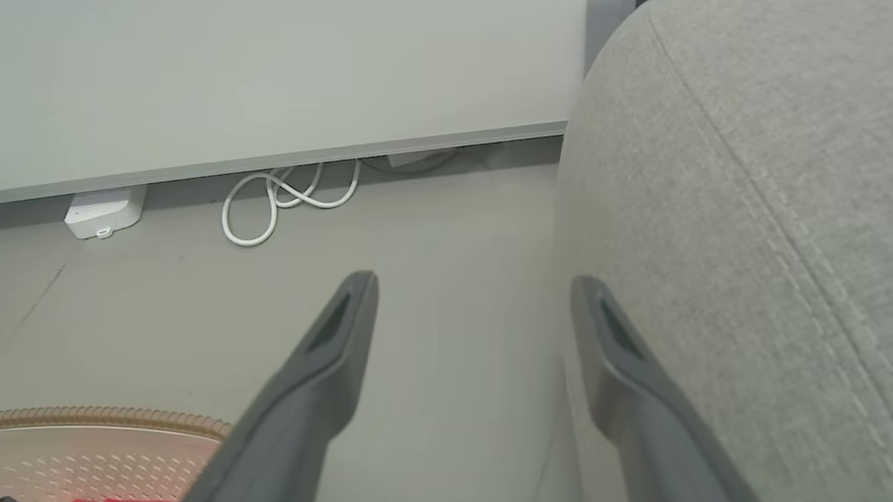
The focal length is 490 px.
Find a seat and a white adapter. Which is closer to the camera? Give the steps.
Seat: at (843, 208), depth ~ 12.6 cm
White adapter: at (102, 212), depth ~ 70.0 cm
Depths: 12.6 < 70.0
Answer: seat
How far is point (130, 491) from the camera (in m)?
0.379
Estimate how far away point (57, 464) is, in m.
0.351
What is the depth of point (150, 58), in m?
0.557
